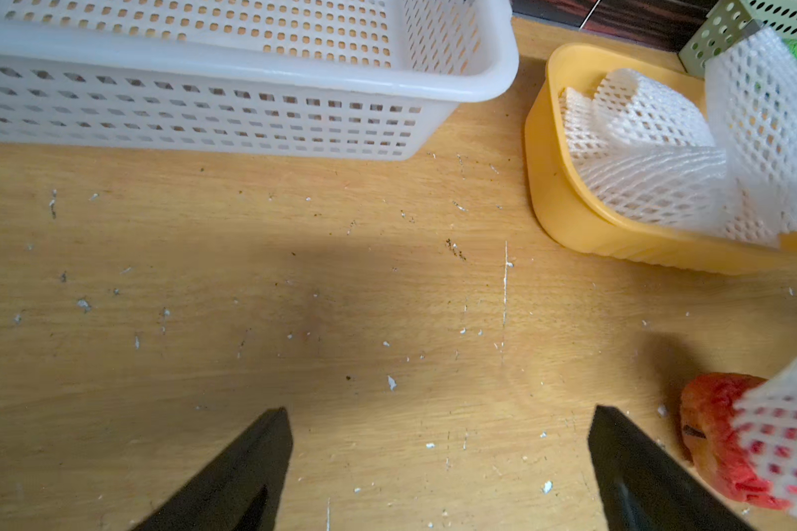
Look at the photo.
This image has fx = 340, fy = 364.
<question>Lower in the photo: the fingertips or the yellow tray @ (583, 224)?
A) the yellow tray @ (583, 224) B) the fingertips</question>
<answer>B</answer>
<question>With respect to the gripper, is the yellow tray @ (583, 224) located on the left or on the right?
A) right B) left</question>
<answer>A</answer>
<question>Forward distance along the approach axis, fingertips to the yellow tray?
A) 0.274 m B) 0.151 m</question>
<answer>B</answer>
